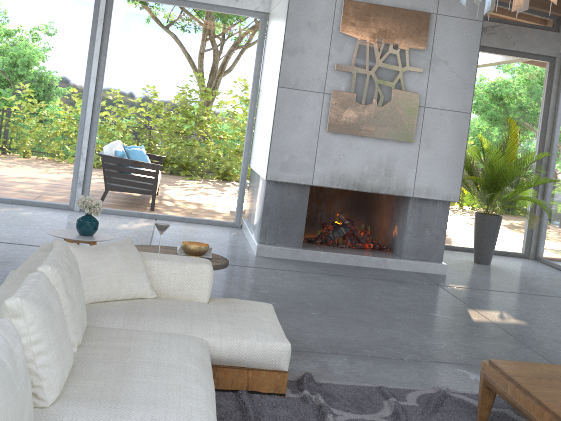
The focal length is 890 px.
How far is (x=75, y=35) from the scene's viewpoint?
35.0 ft

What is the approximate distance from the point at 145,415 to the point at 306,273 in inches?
205

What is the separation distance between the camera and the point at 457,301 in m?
7.79

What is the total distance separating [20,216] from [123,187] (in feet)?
4.83

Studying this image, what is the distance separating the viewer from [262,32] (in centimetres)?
1085

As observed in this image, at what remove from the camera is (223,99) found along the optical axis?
10932 millimetres

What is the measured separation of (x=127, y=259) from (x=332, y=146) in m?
4.36

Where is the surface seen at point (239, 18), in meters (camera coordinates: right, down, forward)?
(-0.51, -2.36, 10.84)

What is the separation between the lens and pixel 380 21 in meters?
8.84

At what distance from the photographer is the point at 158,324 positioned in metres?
4.49

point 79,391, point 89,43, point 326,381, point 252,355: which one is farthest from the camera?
point 89,43

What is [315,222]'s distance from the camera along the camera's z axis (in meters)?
11.2

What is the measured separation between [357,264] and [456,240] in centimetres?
277

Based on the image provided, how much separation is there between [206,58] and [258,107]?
891 mm

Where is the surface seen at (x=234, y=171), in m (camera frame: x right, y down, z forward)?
(-0.56, -0.49, 11.04)

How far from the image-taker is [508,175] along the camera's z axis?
32.7 feet

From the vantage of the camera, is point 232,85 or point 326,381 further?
point 232,85

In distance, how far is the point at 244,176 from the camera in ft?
36.2

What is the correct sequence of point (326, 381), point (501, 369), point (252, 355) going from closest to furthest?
point (501, 369) → point (252, 355) → point (326, 381)

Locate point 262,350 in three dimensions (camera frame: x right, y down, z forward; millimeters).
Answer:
(-85, 688, 4469)

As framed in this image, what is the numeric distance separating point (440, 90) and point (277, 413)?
18.1ft

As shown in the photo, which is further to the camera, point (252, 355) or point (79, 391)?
point (252, 355)

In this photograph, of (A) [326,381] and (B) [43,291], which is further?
(A) [326,381]
